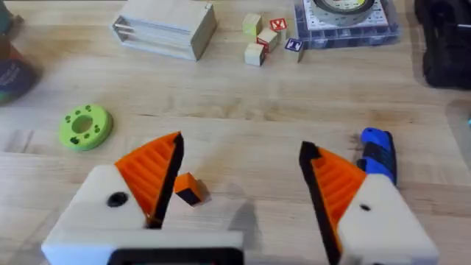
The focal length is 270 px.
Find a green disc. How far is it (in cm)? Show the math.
Location: (87, 122)
Endpoints: (60, 127), (111, 127)
Size in pixels = 111 - 60 = 51 px
Physical size ≈ 8.8 cm
Depth = focal length * physical size / size in pixels = 270 * 8.8 / 51 = 46.6 cm
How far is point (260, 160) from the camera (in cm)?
43.7
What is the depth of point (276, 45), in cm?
54.5
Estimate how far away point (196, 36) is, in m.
0.52
